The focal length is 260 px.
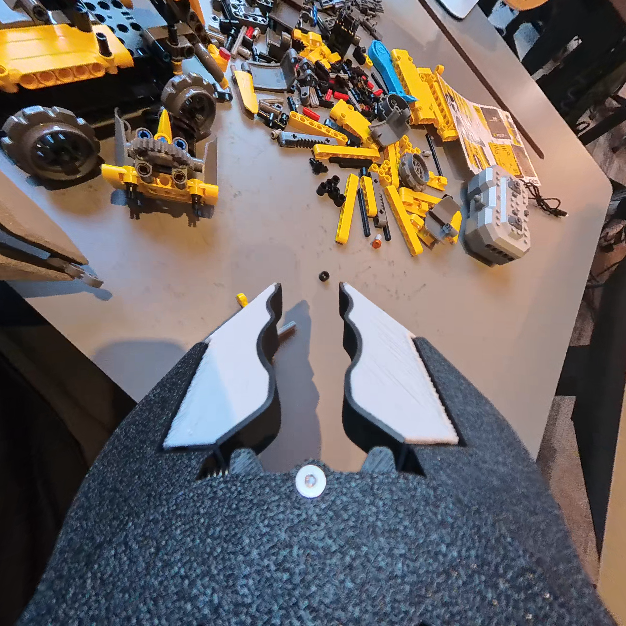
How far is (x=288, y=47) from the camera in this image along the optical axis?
228 millimetres

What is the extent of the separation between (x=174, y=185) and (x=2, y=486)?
0.615 feet

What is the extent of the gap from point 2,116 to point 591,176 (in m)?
0.739

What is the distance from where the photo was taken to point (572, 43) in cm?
132.9

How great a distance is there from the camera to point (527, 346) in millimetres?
279

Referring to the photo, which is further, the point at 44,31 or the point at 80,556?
the point at 44,31

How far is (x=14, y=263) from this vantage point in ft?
0.340

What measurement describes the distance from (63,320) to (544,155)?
24.40 inches

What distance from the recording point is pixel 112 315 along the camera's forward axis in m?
0.147

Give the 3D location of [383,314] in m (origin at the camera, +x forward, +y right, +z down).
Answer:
(0.109, 0.029, 0.000)

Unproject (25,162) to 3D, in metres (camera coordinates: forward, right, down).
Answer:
(0.130, -0.142, -0.075)

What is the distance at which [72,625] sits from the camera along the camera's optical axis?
1.42 inches

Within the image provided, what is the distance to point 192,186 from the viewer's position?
0.494 ft

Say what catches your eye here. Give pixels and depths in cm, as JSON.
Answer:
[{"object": "black bush", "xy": [324, 275], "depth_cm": 20.5}]

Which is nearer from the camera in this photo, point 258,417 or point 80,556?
point 80,556

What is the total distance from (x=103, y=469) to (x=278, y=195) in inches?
7.78

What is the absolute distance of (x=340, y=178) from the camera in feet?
0.778

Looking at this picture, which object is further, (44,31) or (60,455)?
(60,455)
